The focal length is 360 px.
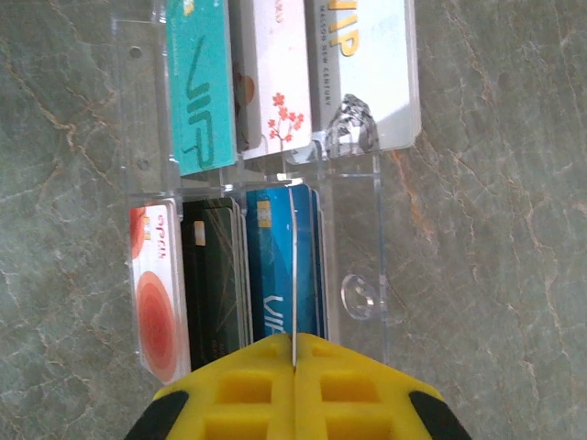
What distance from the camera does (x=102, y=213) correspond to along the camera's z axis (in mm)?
194

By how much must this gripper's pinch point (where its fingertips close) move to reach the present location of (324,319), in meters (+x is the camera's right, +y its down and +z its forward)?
(0.009, 0.001, 0.034)

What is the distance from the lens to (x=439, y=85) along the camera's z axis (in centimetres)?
25.4

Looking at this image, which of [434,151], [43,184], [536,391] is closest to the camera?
[43,184]

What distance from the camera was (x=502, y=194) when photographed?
271 millimetres

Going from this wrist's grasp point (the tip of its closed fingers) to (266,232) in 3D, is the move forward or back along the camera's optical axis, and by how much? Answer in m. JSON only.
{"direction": "forward", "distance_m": 0.052}

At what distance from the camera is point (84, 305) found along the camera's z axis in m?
0.19

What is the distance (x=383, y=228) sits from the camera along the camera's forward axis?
0.795 ft

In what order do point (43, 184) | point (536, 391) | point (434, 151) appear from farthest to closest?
point (536, 391) → point (434, 151) → point (43, 184)

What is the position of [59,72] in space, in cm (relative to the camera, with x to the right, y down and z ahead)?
(-12.5, -7.6, 18.7)

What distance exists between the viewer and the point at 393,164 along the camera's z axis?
0.24 meters

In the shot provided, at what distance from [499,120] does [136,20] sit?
0.26m

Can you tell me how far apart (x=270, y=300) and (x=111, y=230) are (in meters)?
0.11

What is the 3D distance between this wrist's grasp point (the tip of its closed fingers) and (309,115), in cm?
8.0

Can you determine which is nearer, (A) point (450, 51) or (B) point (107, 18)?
(B) point (107, 18)

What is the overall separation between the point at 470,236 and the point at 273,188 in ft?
0.61

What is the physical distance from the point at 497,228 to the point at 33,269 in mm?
302

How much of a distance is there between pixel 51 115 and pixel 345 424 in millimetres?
207

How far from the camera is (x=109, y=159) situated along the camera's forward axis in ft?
0.64

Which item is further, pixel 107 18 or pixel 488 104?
pixel 488 104

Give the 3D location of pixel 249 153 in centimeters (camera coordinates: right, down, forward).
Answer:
(-2.0, -2.7, 15.3)

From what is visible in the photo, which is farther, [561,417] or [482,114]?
[561,417]

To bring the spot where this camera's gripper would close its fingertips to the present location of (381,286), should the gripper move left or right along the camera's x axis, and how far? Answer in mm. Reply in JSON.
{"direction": "right", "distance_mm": 56}

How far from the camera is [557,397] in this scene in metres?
0.29

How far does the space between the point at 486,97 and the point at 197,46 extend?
216mm

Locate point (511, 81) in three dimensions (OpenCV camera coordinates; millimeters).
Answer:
(164, -104, 273)

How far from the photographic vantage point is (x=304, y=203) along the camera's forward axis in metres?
0.13
